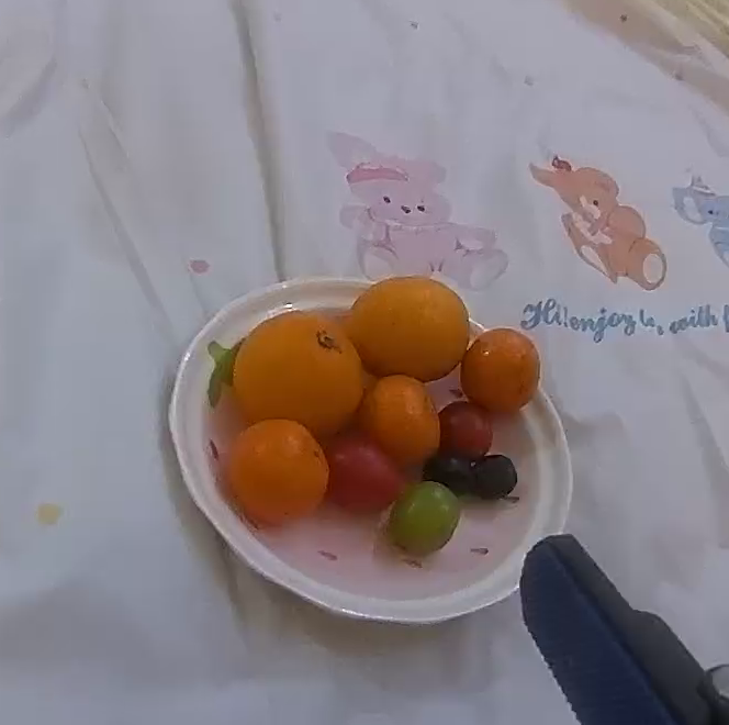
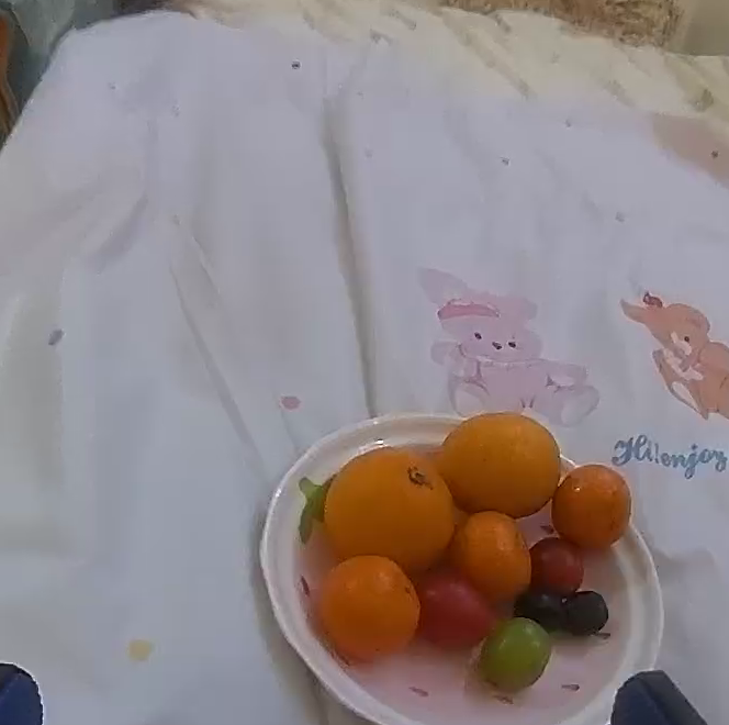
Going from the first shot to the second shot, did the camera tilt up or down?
Up.
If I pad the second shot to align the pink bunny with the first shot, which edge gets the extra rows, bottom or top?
Bottom.
